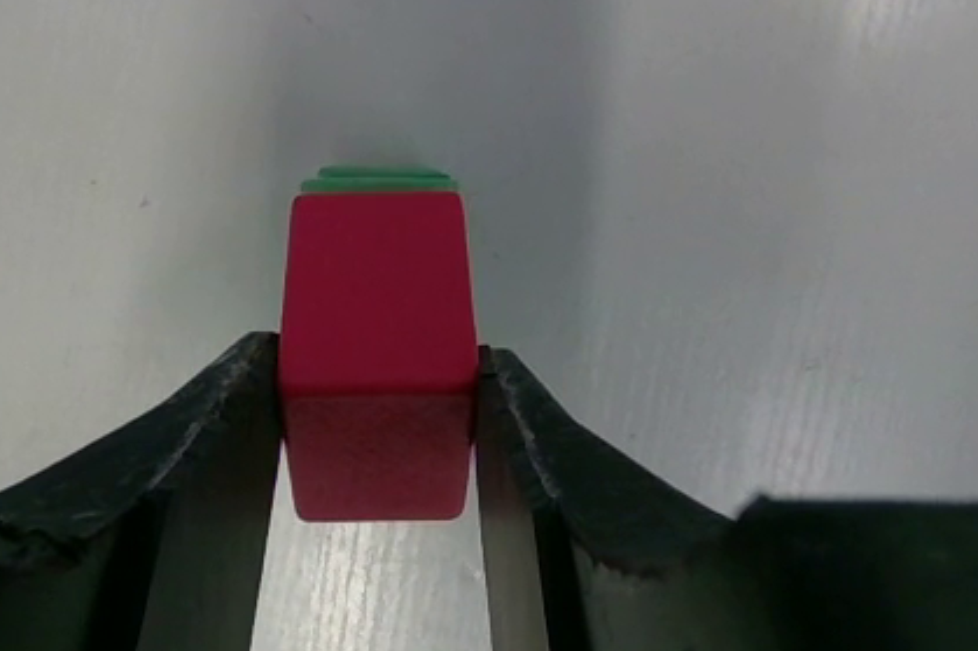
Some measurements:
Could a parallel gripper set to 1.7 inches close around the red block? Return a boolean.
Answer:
true
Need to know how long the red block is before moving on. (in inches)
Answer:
2.3 inches
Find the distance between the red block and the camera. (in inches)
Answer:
5.5 inches
